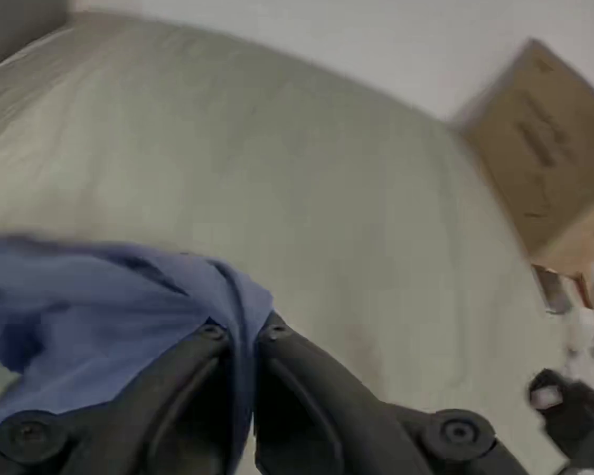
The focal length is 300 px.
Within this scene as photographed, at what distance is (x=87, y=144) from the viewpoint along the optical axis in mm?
379

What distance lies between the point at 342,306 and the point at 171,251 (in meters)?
0.242

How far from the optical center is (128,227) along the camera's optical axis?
1.130ft

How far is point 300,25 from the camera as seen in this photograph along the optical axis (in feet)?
2.416

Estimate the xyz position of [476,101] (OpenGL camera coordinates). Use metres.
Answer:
(0.719, 0.483, -0.964)

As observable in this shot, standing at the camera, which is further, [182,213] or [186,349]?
[182,213]

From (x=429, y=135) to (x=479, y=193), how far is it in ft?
0.832

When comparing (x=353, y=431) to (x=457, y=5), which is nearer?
(x=353, y=431)

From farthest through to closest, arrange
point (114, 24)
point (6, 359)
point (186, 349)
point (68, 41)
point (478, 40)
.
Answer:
point (478, 40)
point (114, 24)
point (68, 41)
point (6, 359)
point (186, 349)

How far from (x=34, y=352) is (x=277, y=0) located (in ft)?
3.096

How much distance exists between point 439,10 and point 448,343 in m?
0.917

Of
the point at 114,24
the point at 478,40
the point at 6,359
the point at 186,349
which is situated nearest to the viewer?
the point at 186,349

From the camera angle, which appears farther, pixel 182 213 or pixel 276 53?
pixel 276 53

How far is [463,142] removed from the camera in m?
1.026

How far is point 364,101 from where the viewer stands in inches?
33.88

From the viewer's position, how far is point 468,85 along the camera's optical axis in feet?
3.048

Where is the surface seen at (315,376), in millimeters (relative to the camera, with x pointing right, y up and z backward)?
(6, -37, -76)

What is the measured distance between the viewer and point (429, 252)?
567mm

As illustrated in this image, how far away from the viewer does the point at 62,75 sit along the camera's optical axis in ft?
1.424

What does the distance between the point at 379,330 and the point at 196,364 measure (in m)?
0.388

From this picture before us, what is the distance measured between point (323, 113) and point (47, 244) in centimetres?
65.6

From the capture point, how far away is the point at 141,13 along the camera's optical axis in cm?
63.4

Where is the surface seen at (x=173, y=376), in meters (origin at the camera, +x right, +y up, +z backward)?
(-0.031, -0.038, -0.071)
